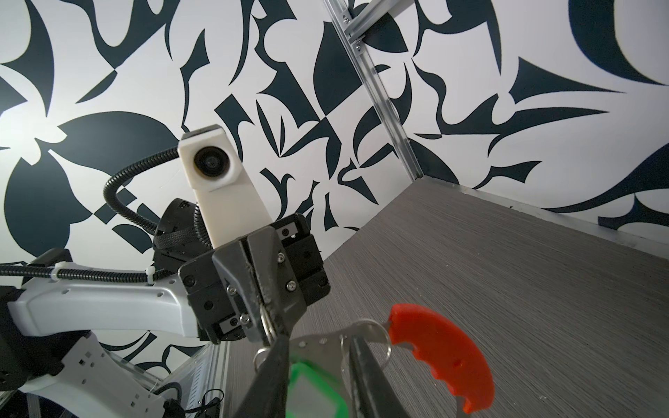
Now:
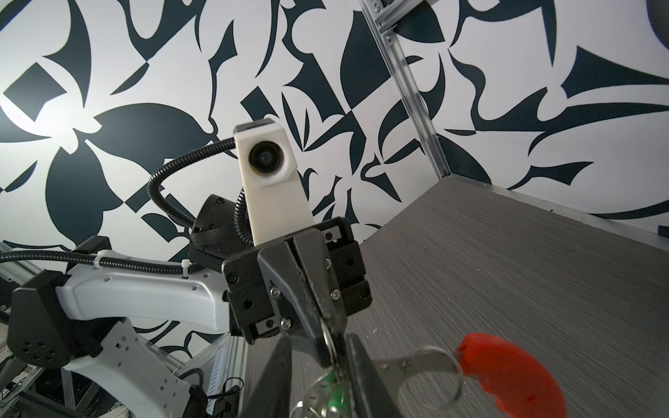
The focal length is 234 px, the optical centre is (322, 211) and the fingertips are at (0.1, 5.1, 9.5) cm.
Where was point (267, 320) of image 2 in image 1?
[231, 319]
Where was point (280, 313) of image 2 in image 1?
[238, 309]
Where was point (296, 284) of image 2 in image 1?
[244, 277]
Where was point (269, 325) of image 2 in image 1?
[233, 323]
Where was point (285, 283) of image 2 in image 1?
[234, 278]
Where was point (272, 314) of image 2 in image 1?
[233, 312]
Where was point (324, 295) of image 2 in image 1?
[268, 284]
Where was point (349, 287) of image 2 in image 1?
[307, 278]
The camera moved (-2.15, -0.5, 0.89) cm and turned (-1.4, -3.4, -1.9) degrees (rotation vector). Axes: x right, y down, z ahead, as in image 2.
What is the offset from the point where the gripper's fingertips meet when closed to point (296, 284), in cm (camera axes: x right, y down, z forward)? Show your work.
In image 1: (244, 277)
Lens distortion: small
With the camera's turn undone = (244, 277) rotated by (1.4, 3.4, 1.9) degrees = (258, 267)
Disparity in x = 258 - 296 = -38 px
Pixels from centre = 258 - 322 = -64 px
Depth = (focal length * move right - pixels from centre * move ahead) / disparity = (234 * (-2.15) - (-64) * 0.89) / (-38) = (-503.1 - (-56.96)) / (-38) = -446.14 / (-38) = 11.7 cm
Right of the camera ≈ -1.3 cm
Down from the camera ≈ 3.4 cm
From the fingertips = (right, down, depth) - fingertips = (-1.3, 3.4, 11.7) - (0.1, 5.1, 9.5) = (-1.4, -1.7, 2.2) cm
Between the fingers? no
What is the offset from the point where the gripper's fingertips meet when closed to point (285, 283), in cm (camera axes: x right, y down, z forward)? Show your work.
In image 1: (234, 278)
Lens distortion: small
With the camera's turn undone = (234, 278) rotated by (1.4, 3.4, 1.9) degrees = (248, 268)
Disparity in x = 248 - 285 = -37 px
Pixels from centre = 248 - 322 = -74 px
Depth = (focal length * move right - pixels from centre * move ahead) / disparity = (234 * (-2.15) - (-74) * 0.89) / (-37) = (-503.1 - (-65.86)) / (-37) = -437.24 / (-37) = 11.8 cm
Right of the camera ≈ -1.9 cm
Down from the camera ≈ 3.4 cm
From the fingertips = (right, down, depth) - fingertips = (-1.9, 3.4, 11.8) - (0.1, 5.1, 9.5) = (-2.0, -1.7, 2.3) cm
Between the fingers? no
